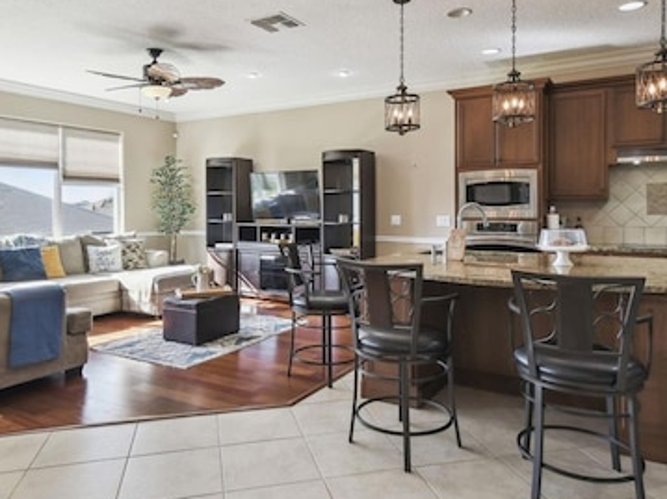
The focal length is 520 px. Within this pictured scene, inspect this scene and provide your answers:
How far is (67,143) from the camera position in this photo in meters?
6.74

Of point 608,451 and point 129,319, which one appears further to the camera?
point 129,319

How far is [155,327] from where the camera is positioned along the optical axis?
220 inches

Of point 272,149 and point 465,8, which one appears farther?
point 272,149

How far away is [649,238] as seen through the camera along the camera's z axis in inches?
198

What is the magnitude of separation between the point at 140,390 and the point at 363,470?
1.87 meters

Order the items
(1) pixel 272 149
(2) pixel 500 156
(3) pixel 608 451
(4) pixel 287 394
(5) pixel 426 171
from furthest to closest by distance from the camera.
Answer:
(1) pixel 272 149 → (5) pixel 426 171 → (2) pixel 500 156 → (4) pixel 287 394 → (3) pixel 608 451

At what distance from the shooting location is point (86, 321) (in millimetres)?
4064

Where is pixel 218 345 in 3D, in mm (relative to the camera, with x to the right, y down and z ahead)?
(-1057, 866, 4793)

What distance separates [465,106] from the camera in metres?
5.33

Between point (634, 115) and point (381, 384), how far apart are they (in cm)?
348

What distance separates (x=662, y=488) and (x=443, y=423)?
1.09 m

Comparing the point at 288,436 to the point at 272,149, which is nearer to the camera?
the point at 288,436

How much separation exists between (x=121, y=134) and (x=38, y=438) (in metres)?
5.38

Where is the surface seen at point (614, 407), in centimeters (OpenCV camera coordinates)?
(129, 72, 247)

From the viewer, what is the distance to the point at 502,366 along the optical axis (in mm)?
3542

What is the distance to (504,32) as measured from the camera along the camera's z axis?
4.36 metres

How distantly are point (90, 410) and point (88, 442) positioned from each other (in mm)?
492

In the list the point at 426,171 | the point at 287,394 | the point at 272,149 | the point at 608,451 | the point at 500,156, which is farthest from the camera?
the point at 272,149

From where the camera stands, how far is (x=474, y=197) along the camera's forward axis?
5.32 metres

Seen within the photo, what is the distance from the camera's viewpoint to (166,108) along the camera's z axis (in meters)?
7.70

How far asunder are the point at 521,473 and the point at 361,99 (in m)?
5.05

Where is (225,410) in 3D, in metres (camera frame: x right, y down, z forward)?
(-0.68, 1.01, 3.35)
